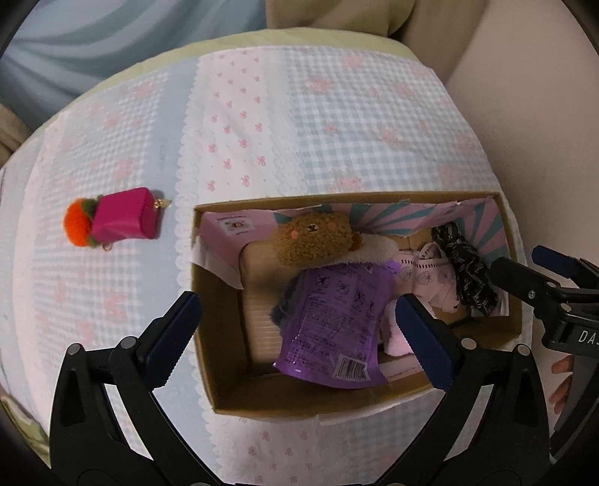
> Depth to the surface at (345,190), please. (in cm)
29.1 cm
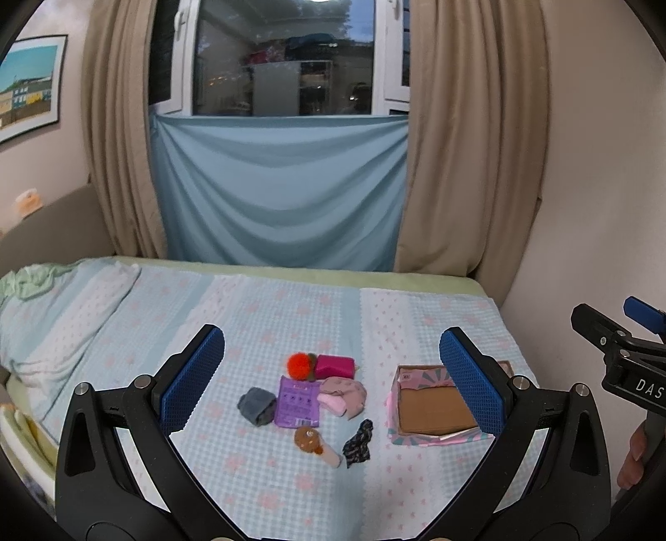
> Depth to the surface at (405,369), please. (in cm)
54.6 cm
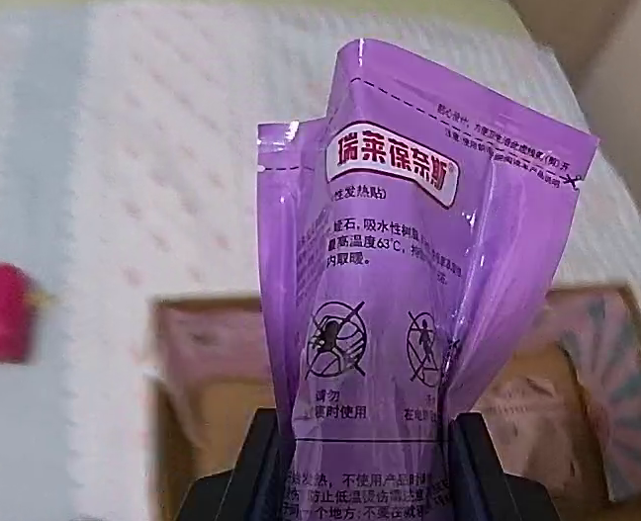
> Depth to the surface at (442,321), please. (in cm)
11.8 cm
